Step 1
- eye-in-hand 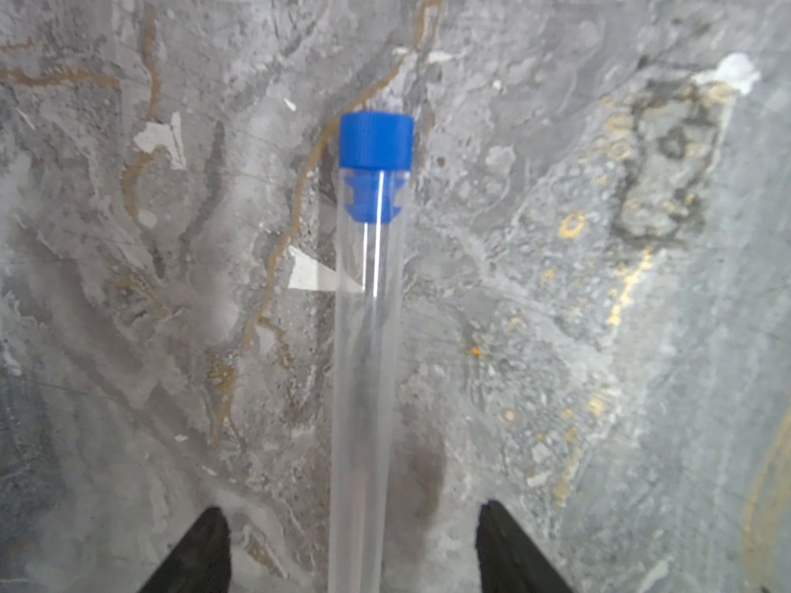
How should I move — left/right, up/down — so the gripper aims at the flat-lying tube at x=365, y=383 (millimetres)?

Right: 5 mm, then up: 15 mm.

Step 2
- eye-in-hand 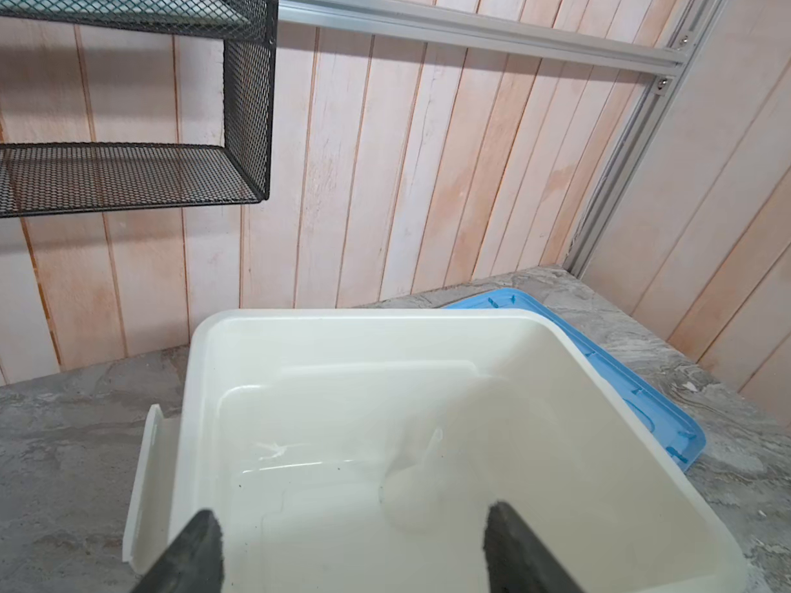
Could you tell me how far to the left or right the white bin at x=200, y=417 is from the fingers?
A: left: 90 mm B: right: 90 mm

A

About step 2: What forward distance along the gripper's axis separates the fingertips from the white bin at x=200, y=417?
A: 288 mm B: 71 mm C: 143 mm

C

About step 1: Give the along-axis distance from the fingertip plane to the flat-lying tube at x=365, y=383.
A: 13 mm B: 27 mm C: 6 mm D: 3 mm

B

